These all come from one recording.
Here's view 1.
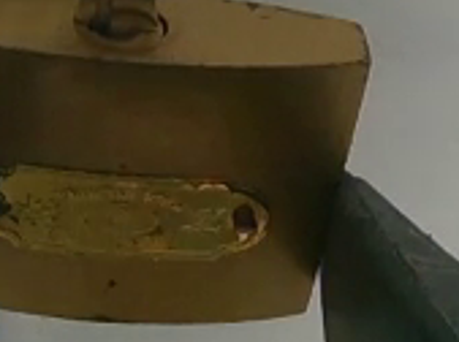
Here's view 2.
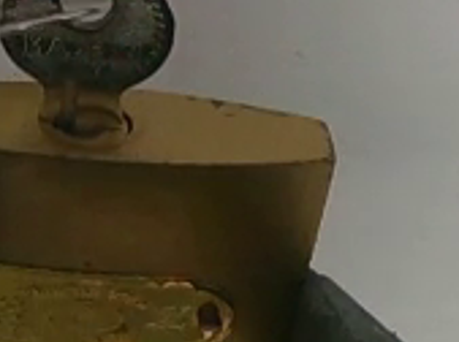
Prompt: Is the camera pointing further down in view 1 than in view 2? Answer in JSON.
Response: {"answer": "yes"}

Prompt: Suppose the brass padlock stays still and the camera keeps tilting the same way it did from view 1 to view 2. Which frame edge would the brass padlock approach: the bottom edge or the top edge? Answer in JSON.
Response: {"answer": "the bottom edge"}

